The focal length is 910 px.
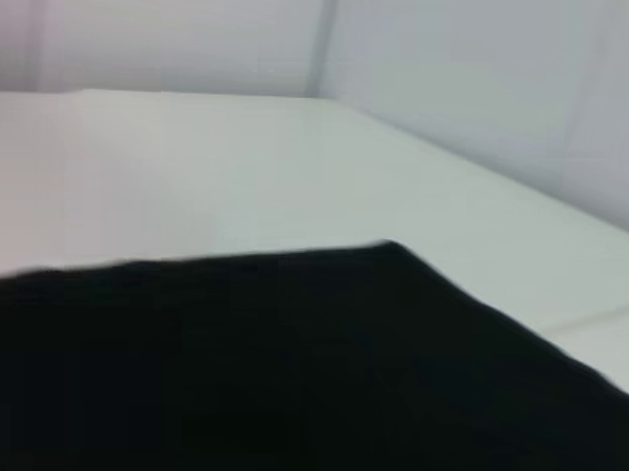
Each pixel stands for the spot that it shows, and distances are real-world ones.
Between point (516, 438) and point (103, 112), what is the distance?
0.58 metres

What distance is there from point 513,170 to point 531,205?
0.326ft

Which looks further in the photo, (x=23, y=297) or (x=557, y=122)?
(x=557, y=122)

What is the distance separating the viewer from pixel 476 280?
2.403 ft

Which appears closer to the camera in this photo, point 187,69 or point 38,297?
point 38,297

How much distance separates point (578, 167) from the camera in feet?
3.33

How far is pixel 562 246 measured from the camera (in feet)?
2.87

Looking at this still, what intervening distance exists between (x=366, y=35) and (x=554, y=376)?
704 mm

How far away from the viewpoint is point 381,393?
0.52m

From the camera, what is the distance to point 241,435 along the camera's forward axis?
0.46m

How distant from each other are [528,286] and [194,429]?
38.4 cm

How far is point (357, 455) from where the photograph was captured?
46.0cm

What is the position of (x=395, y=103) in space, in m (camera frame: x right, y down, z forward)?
(0.104, -0.171, 1.176)

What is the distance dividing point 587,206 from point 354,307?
491 millimetres

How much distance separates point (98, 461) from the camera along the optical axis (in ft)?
1.36

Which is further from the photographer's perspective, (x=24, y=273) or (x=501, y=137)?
(x=501, y=137)

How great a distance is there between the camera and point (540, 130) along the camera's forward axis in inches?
41.07

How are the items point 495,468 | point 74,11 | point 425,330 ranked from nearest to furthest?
point 495,468
point 425,330
point 74,11

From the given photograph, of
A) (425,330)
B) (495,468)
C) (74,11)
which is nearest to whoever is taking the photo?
(495,468)

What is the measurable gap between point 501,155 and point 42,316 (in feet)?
2.27

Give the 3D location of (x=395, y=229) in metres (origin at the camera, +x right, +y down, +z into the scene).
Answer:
(0.071, -0.005, 0.803)

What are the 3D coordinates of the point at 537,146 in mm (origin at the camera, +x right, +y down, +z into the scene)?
(257, -102, 1048)

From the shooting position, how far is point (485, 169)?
3.600 ft
